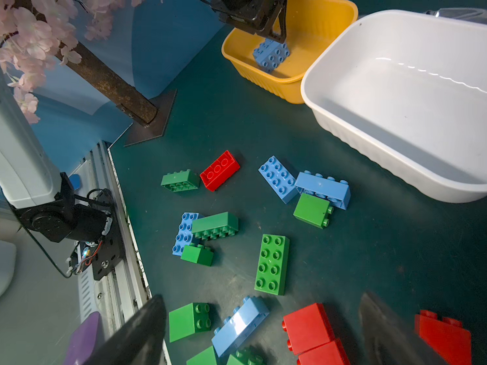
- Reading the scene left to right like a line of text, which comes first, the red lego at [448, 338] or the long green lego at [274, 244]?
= the long green lego
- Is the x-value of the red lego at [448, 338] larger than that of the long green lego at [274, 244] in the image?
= yes
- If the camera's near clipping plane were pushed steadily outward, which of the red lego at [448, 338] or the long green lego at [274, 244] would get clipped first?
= the red lego
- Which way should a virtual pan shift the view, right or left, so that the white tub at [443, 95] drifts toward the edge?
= left
